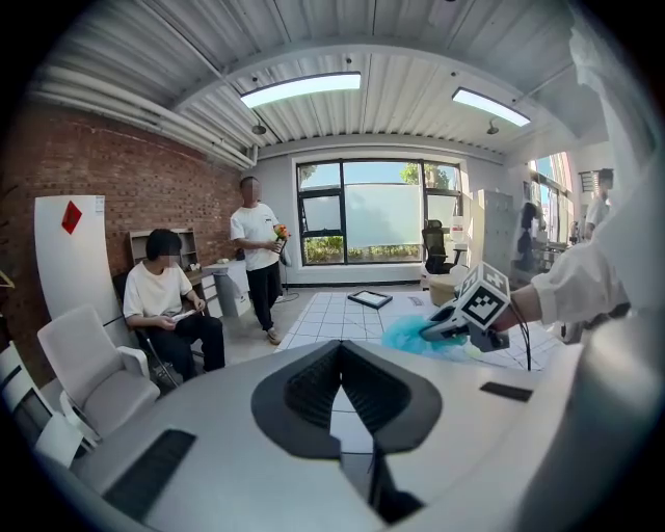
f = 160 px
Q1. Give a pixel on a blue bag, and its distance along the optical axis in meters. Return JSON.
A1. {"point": [413, 336], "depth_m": 0.32}

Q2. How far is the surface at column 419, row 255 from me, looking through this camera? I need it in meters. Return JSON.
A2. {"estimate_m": 3.09}

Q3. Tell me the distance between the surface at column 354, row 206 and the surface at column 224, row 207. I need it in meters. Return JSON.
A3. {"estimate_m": 2.42}

